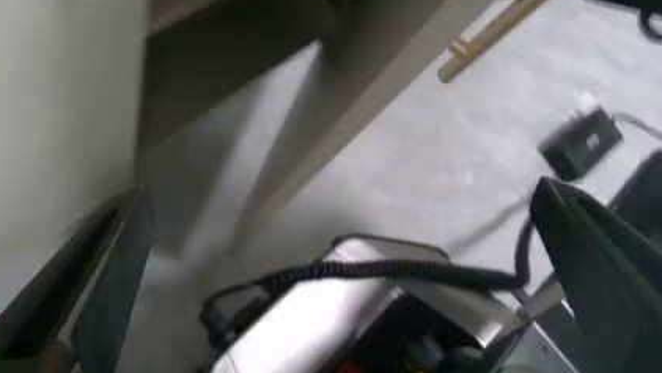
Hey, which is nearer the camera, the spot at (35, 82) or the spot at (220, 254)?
spot at (35, 82)

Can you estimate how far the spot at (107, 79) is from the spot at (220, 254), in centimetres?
43.8

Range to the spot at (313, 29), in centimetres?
80.9

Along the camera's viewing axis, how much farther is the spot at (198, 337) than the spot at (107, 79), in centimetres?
35.0

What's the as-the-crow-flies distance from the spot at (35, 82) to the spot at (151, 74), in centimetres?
38.1

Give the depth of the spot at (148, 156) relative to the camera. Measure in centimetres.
79.3

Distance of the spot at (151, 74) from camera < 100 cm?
yep

